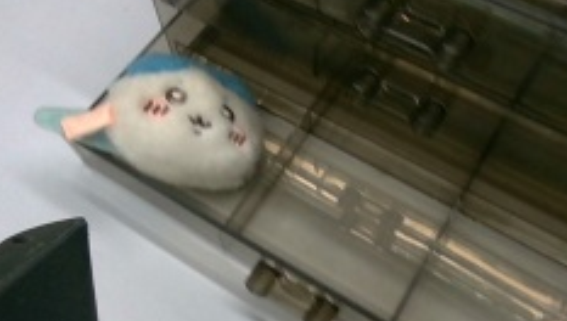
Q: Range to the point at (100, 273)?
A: ~21.3 centimeters.
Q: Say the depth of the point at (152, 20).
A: ~28.5 centimeters.
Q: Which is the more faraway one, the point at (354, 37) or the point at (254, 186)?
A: The point at (254, 186).
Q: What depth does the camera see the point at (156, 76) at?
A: ~20.6 centimeters.
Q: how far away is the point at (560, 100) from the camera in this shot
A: ~15.3 centimeters.
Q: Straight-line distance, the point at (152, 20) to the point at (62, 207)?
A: ~11.2 centimeters.
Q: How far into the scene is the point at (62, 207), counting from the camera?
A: ~23.0 centimeters.
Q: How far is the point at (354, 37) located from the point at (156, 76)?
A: ~7.6 centimeters.
